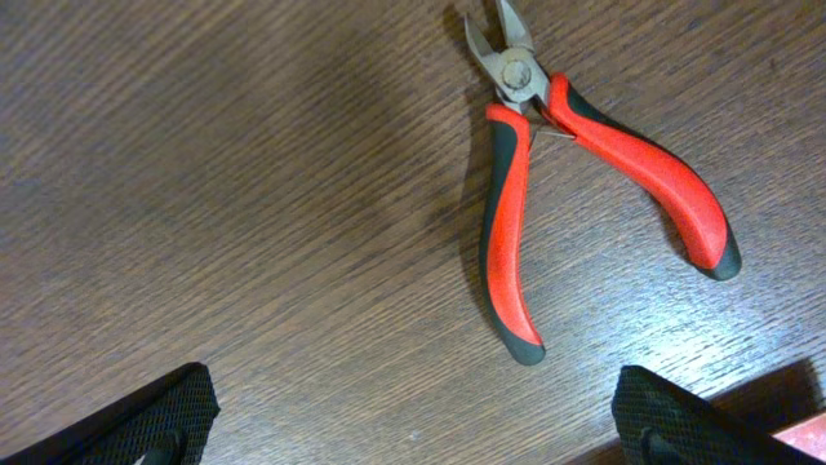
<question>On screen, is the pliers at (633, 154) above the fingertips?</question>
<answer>yes</answer>
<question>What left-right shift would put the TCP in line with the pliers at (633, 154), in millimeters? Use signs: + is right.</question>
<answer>65</answer>
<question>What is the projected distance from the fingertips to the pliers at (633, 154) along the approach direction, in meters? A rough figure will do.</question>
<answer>0.05</answer>
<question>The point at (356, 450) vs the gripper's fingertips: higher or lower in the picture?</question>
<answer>lower</answer>
